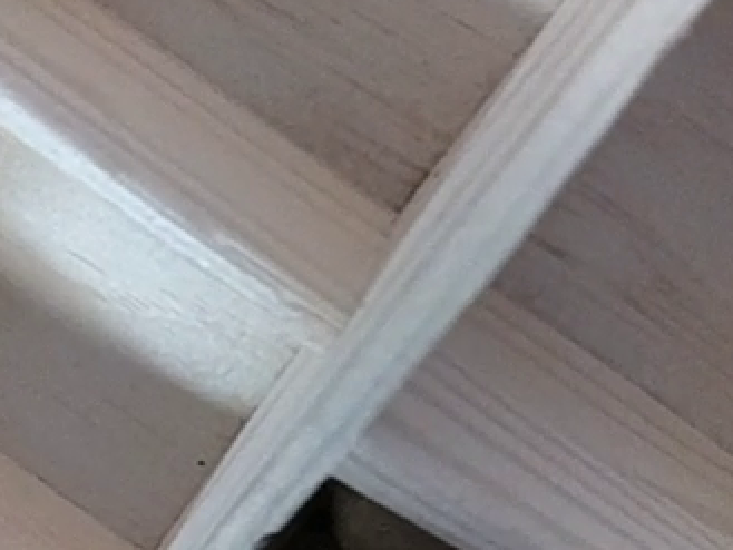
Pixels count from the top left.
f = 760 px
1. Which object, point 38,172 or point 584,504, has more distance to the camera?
point 38,172
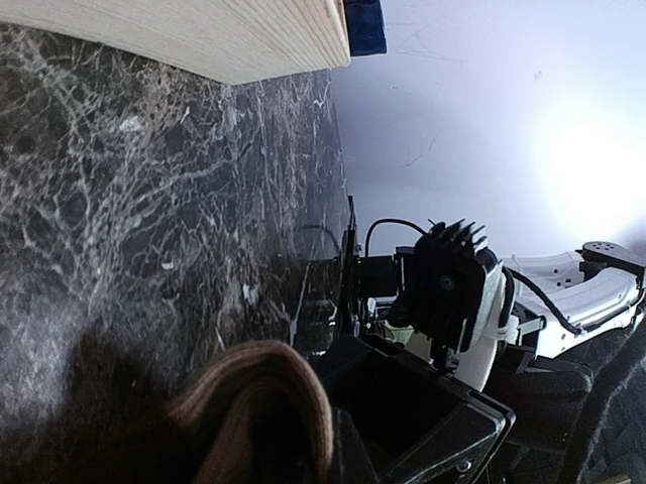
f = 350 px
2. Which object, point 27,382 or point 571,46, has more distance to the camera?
point 571,46
